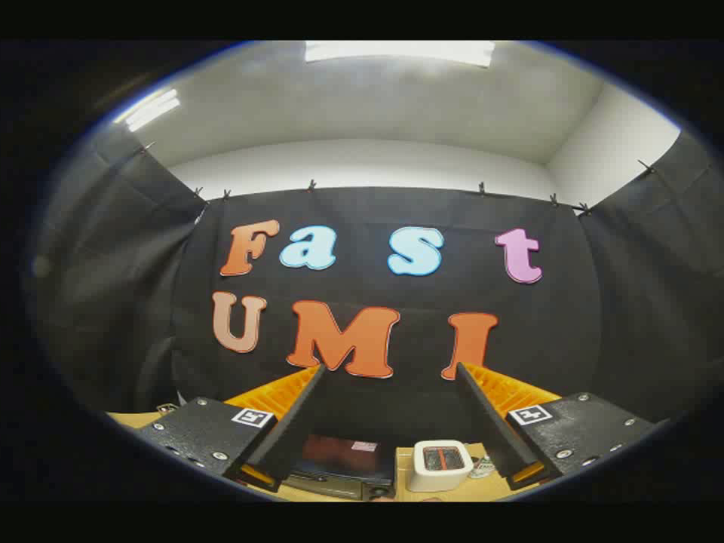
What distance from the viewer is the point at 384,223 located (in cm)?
96.6

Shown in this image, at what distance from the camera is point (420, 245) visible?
35.54 inches

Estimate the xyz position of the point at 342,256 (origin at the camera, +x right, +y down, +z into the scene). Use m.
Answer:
(-0.074, -0.064, 0.931)

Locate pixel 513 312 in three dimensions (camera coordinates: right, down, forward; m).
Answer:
(0.543, 0.168, 0.758)

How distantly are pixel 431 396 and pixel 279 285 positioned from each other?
0.706 meters

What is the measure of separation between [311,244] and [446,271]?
20.93 inches

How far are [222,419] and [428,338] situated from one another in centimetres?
76.0

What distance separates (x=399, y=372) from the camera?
0.716 metres

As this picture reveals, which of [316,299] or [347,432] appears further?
[316,299]

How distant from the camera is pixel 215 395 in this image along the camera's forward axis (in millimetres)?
804

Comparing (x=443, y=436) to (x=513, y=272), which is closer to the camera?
(x=443, y=436)

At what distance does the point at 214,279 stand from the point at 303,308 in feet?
1.618

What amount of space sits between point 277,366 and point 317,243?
55.6cm

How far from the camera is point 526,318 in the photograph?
2.436 ft

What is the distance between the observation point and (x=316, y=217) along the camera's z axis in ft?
3.375

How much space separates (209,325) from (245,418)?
108.3 centimetres

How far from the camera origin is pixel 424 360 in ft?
2.364

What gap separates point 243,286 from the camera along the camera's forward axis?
0.942 metres

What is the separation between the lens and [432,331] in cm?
76.2

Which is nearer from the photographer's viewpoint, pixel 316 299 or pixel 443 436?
pixel 443 436

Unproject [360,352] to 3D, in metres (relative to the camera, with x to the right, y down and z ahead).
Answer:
(-0.009, 0.302, 0.767)
